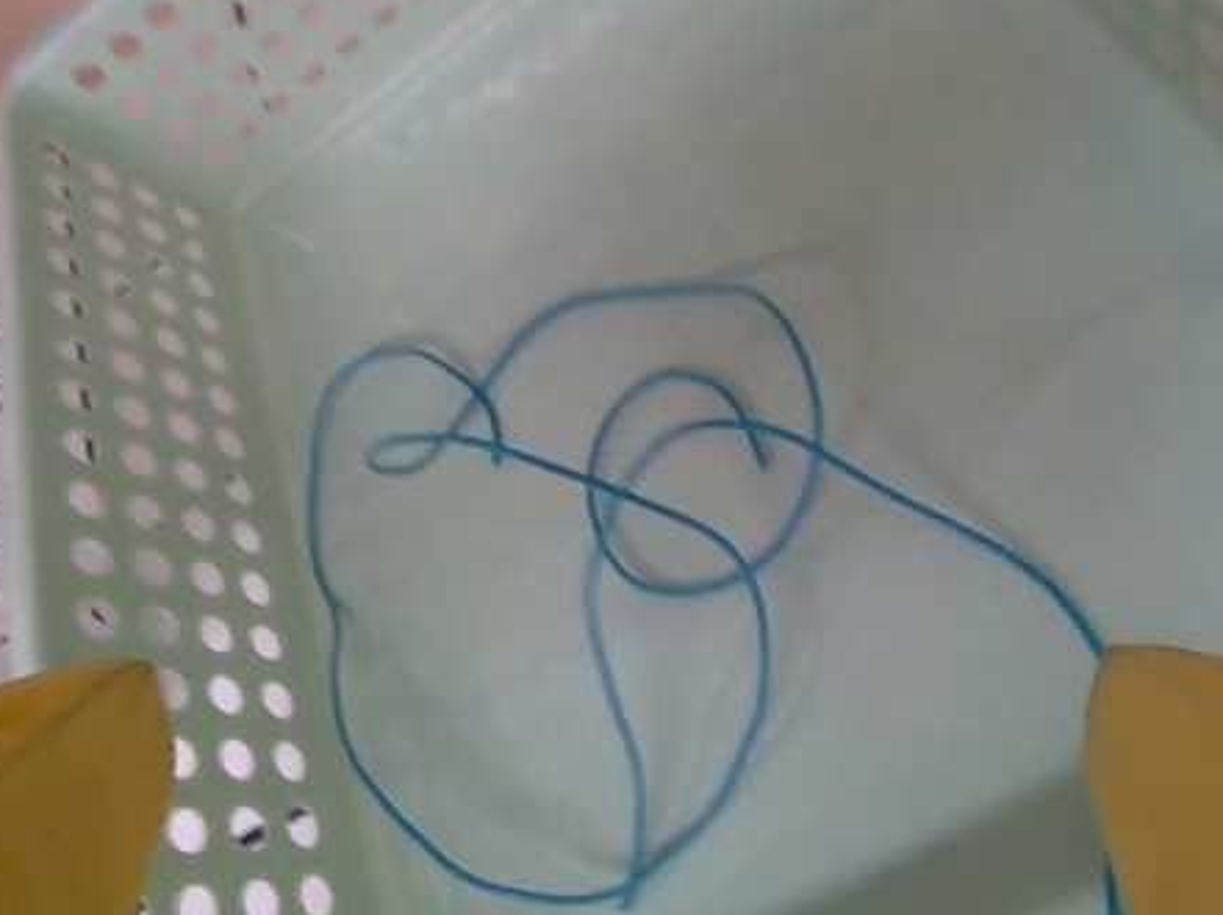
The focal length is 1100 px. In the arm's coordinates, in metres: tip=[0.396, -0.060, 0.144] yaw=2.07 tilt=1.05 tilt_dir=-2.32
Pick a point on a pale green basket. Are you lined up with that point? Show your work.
Pale green basket: at (131, 547)
Where the gripper would land if it went straight down: (987, 809)
Error right in the image ≈ -0.166 m
Error up in the image ≈ 0.059 m
Image right, in the arm's axes = (cos(yaw), sin(yaw)) = (cos(2.07), sin(2.07)) = (-0.479, 0.878)
Image up, in the arm's axes = (-sin(yaw), cos(yaw)) = (-0.878, -0.479)
Move = error right × image right + error up × image up = -0.166 × (-0.479, 0.878) + 0.059 × (-0.878, -0.479) = (0.028, -0.174) m
Goal = tip + move = (0.396, -0.060) + (0.028, -0.174) = (0.424, -0.234) m
Length of the move = √(0.028² + (-0.174)²) = 0.176 m
Lined up (within 0.02 m)? 0.176 ≥ 0.02, so no
